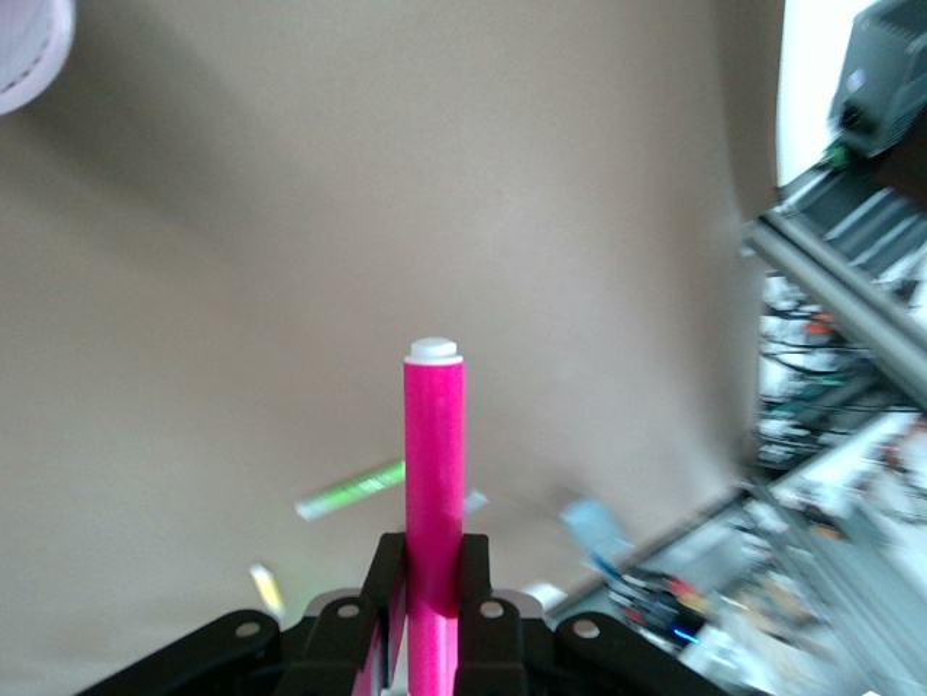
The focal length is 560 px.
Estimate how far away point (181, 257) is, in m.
0.350
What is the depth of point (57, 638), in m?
0.603
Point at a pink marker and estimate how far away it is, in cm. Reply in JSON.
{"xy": [432, 363], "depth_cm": 13.3}
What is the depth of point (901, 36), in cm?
43.9
